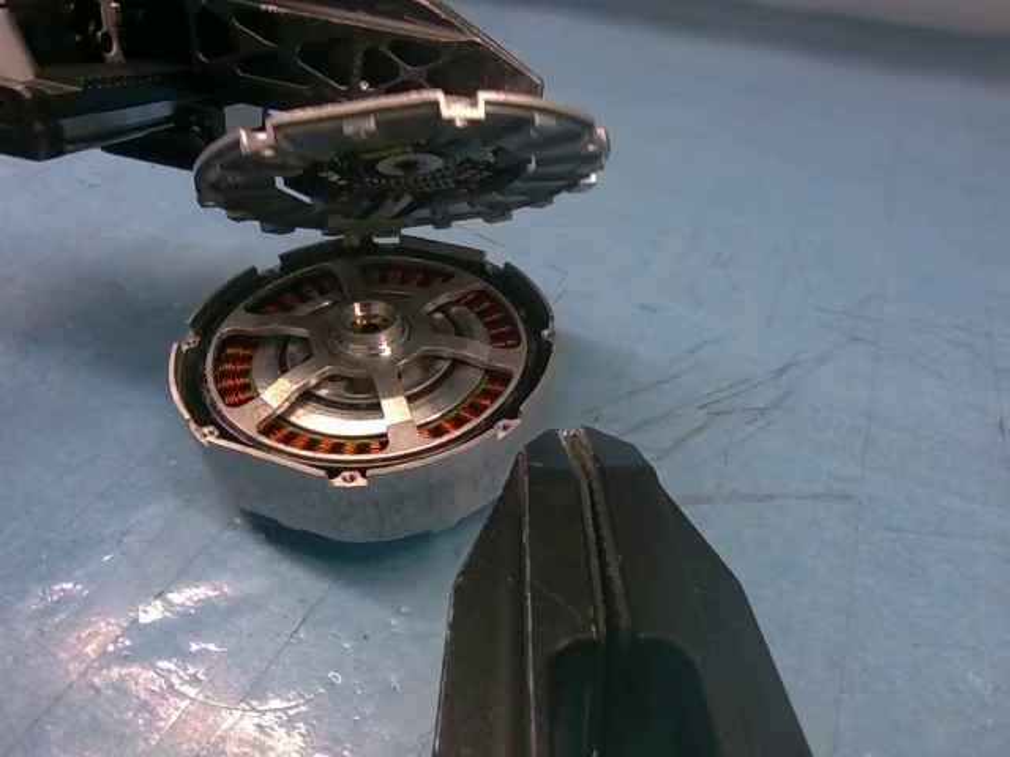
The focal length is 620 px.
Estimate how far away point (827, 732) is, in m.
0.127
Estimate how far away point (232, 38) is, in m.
0.124
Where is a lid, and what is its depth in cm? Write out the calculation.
Location: (412, 158)
Opposite edges: (197, 180), (608, 143)
Apparent span = √((608 − 197)² + (180 − 143)²) = 413 px
Actual span ≈ 7.4 cm
Depth = focal length × actual span ÷ apparent span = 620 × 7.4 ÷ 413 = 11.1 cm
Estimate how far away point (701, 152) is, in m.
0.337
